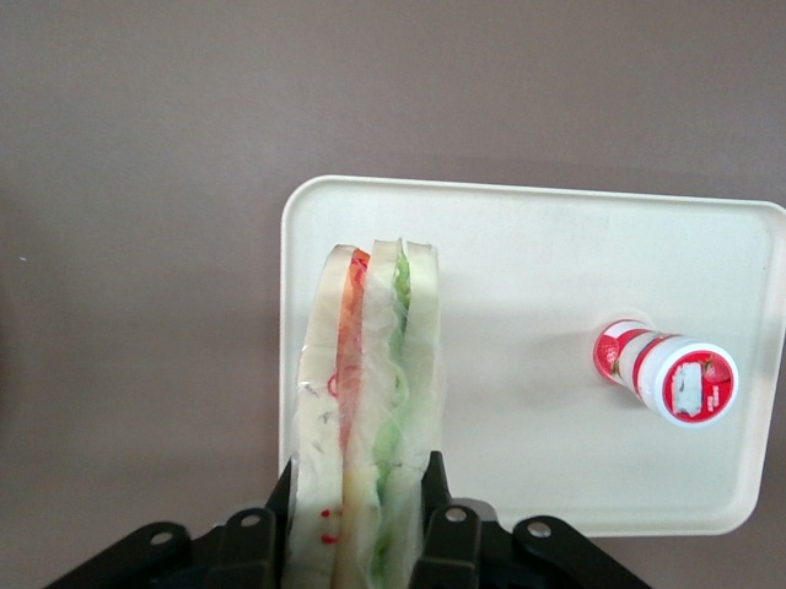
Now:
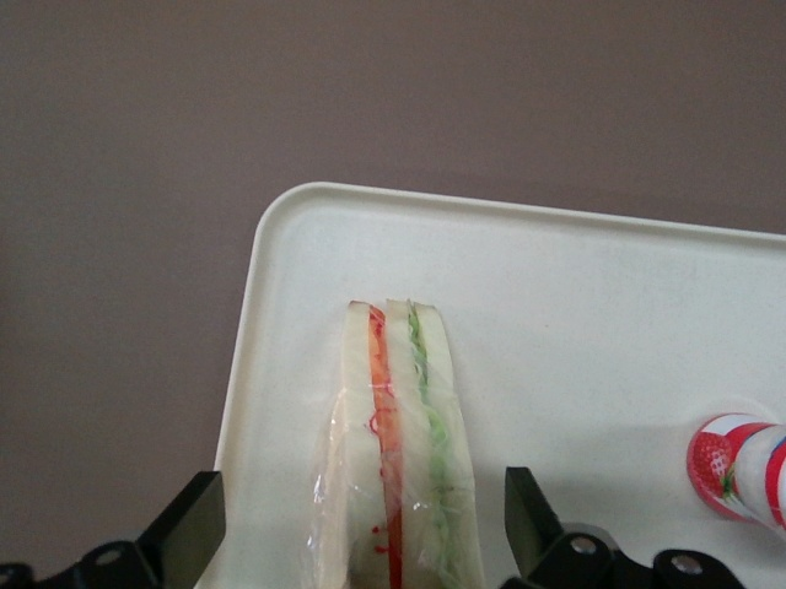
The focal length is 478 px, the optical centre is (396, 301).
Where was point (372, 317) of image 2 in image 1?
moved
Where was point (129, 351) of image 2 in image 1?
[196, 317]
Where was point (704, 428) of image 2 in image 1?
[605, 332]
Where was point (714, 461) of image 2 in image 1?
[608, 355]
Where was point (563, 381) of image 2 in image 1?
[514, 309]
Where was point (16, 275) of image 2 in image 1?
[87, 267]
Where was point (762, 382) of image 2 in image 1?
[644, 297]
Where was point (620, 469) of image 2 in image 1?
[551, 362]
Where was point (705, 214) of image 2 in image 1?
[618, 176]
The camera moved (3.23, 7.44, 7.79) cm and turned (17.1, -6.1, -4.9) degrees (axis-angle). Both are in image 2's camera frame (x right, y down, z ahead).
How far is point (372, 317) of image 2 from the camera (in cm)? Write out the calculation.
Match in image 1: it moved, so can't triangulate
Depth by eye: about 22.3 cm
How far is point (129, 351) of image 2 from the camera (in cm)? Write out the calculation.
Match in image 1: (196, 317)
Lens distortion: small
Corrected for the turn = (196, 317) rotated by (-17.1, 6.1, 4.9) degrees = (239, 446)
Disparity in x = 239 - 129 = 110 px
Pixels from centre = 239 - 396 = -157 px
Depth = (focal length * move right - pixels from centre * move ahead) / disparity = (478 * 3.23 - (-157) * 7.79) / 110 = (1543.94 - (-1223.03)) / 110 = 2766.97 / 110 = 25.2 cm
